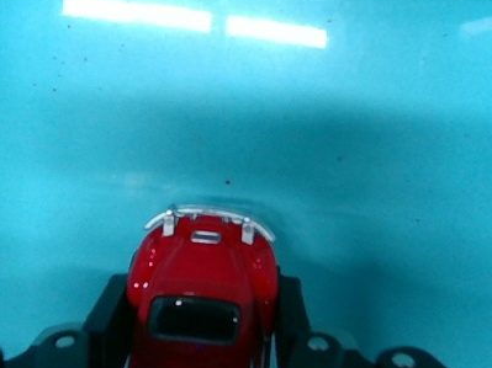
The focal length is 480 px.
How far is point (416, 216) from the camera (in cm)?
17.4
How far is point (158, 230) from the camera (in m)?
0.146
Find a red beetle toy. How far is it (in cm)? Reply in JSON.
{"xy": [201, 308], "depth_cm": 12.1}
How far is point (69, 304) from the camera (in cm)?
18.1
